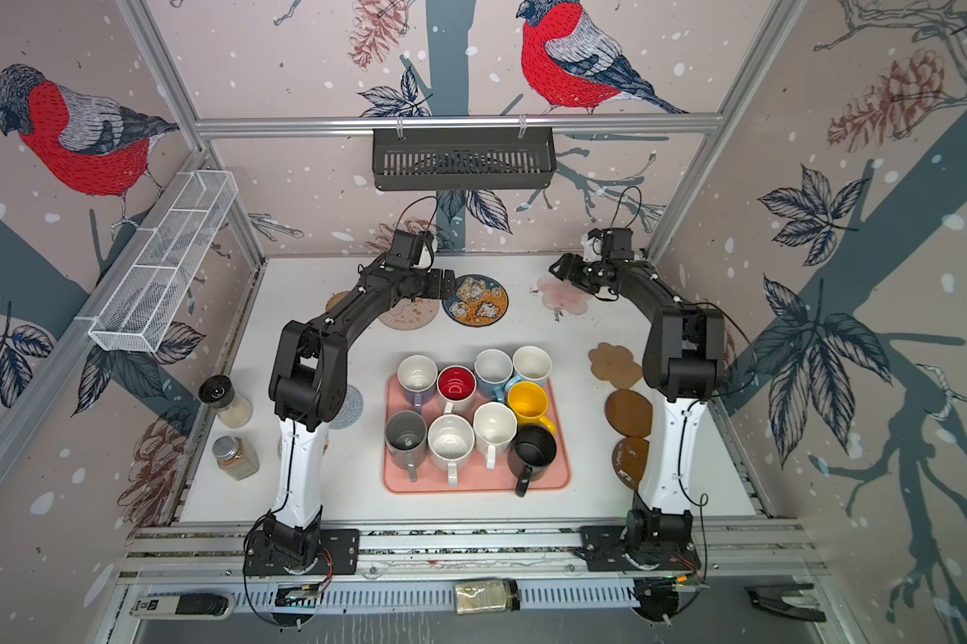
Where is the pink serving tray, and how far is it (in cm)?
(512, 442), 78.0 cm
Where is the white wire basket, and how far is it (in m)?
(164, 253), 0.810 m
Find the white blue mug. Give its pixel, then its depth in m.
(532, 364), 0.926 m
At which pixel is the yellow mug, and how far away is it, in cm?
(528, 401), 90.3 cm
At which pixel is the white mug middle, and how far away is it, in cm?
(496, 423), 80.9 cm
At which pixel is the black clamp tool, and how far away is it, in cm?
(791, 601), 69.6 cm
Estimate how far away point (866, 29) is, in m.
0.631
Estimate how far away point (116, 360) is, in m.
0.741
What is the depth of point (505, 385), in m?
0.864
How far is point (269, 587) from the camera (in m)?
0.718
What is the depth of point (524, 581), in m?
0.725
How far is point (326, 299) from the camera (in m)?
1.135
